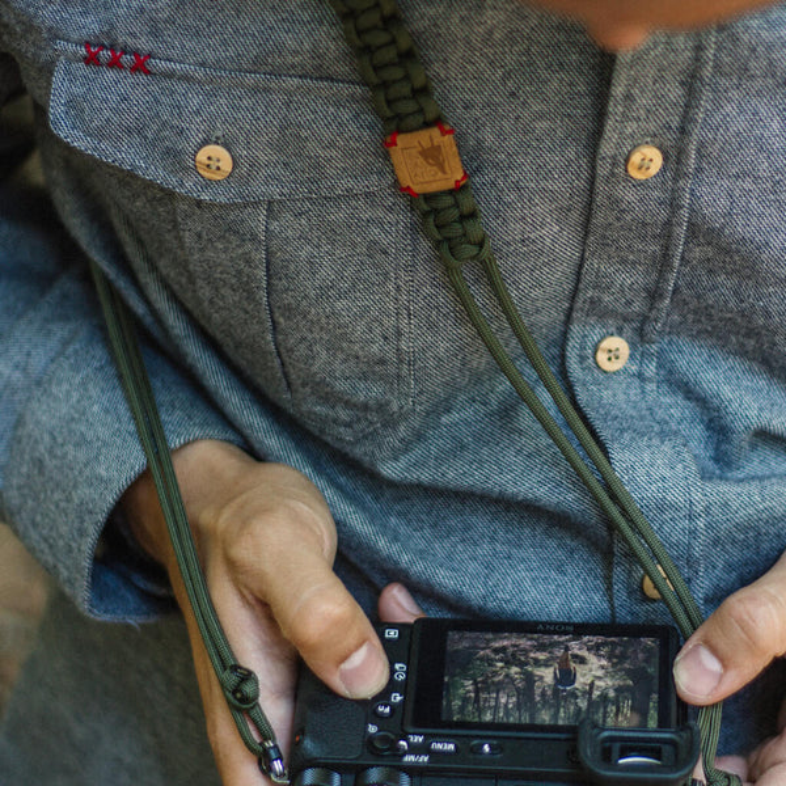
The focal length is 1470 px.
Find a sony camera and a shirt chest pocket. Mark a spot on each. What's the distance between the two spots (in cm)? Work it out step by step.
Sony camera: at (502, 709), depth ≈ 44.4 cm
Shirt chest pocket: at (262, 224), depth ≈ 46.3 cm
Gap across the image ≈ 16.6 cm
Depth gap = 46.3 - 44.4 = 1.9 cm
Straight-line distance = √(gap across the image² + depth gap²) = √(16.6² + 1.9²) = 16.7 cm
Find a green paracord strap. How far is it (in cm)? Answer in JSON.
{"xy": [181, 533], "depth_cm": 48.2}
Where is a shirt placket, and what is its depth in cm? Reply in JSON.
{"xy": [641, 291], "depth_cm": 46.5}
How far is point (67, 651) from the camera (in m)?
0.609
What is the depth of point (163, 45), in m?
0.452
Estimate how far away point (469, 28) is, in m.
0.436
